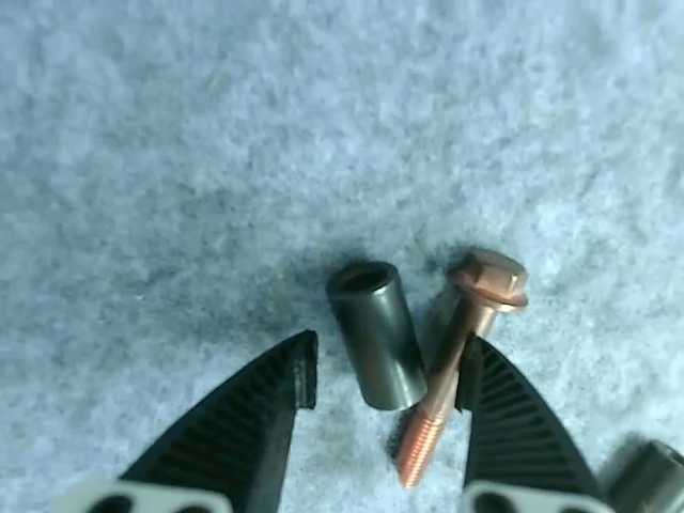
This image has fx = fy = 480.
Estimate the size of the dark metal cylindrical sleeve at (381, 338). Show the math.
Physical size ≈ 3.8 cm
Edge pixels: (356, 264), (404, 407)
Size in the image = √((404 − 356)² + (407 − 264)²) = 151 px
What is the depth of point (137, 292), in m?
0.12
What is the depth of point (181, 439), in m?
0.09
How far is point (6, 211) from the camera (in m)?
0.10
